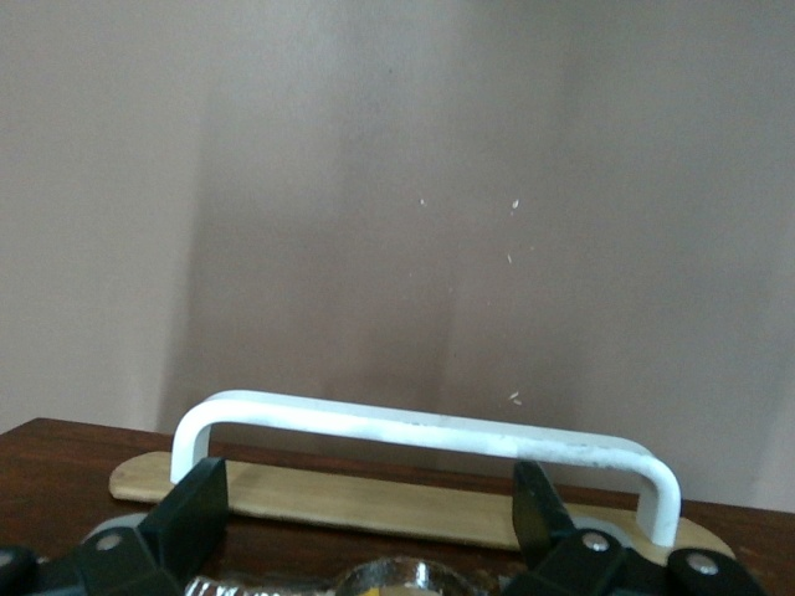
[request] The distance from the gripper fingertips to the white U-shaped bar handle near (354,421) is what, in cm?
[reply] Looks like 2.8 centimeters.
